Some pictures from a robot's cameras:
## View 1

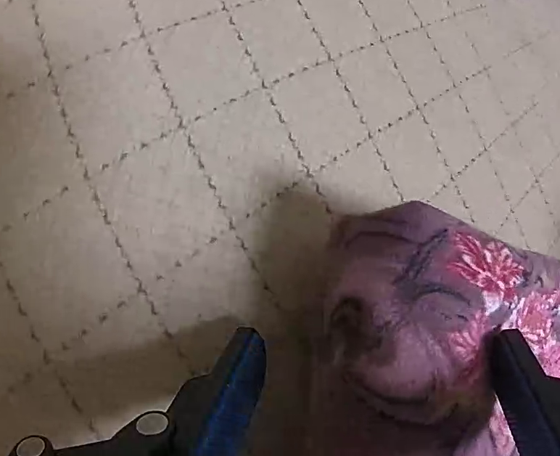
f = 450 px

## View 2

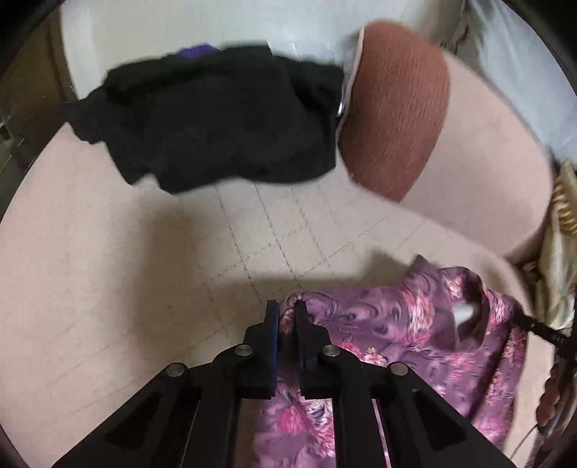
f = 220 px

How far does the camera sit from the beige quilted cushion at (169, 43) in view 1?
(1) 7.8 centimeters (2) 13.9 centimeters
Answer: 2
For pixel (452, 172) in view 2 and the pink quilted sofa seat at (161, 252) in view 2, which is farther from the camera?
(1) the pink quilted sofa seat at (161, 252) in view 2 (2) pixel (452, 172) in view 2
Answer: 2
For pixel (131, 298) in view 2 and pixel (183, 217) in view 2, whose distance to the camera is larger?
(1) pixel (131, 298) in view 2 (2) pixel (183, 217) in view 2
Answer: 2
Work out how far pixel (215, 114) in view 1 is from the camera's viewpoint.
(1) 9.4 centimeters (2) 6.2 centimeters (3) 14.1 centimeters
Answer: 3
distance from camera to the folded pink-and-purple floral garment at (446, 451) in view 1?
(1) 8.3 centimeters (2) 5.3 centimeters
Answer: 1
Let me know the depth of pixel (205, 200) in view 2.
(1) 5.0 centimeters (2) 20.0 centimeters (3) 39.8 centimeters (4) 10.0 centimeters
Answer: 2
